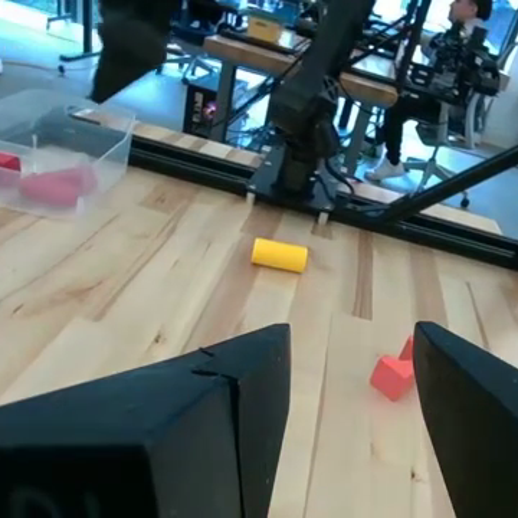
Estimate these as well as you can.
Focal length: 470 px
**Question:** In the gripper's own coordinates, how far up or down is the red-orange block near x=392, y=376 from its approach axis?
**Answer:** down 17.3 cm

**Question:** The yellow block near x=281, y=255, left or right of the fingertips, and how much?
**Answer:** left 4.4 cm

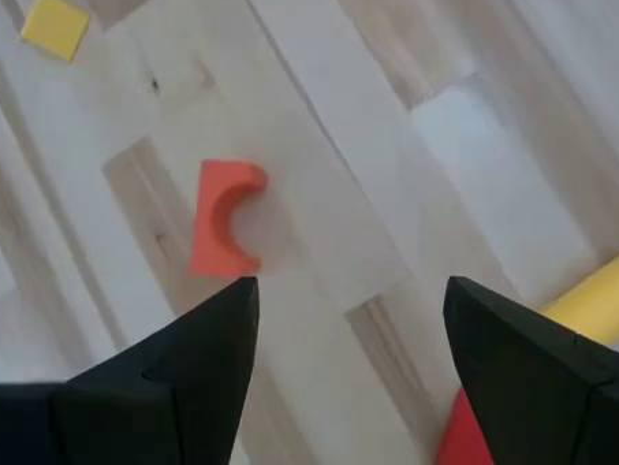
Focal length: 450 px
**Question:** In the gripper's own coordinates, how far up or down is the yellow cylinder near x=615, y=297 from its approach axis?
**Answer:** down 5.0 cm

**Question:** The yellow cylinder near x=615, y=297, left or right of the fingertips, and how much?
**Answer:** right 13.0 cm

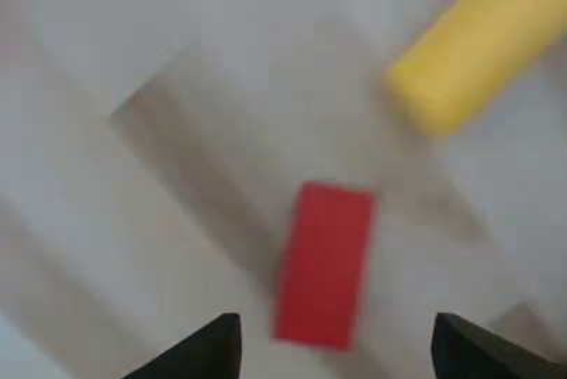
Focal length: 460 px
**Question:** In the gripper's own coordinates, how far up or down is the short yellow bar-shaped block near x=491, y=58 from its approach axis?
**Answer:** up 6.3 cm

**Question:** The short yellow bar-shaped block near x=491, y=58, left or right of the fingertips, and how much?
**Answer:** right 4.7 cm

